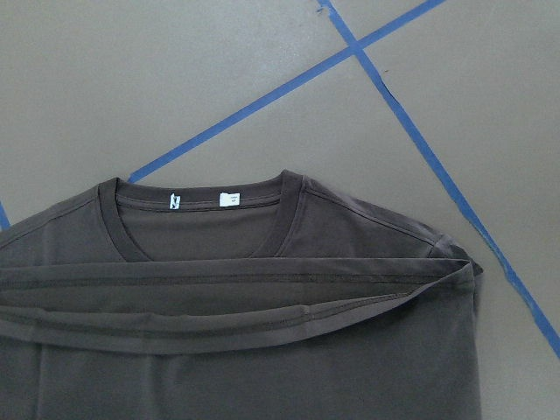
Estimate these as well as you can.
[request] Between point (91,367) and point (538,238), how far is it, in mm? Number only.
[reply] 413
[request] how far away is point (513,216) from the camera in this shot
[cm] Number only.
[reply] 35.6
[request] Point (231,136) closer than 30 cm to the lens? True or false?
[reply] False
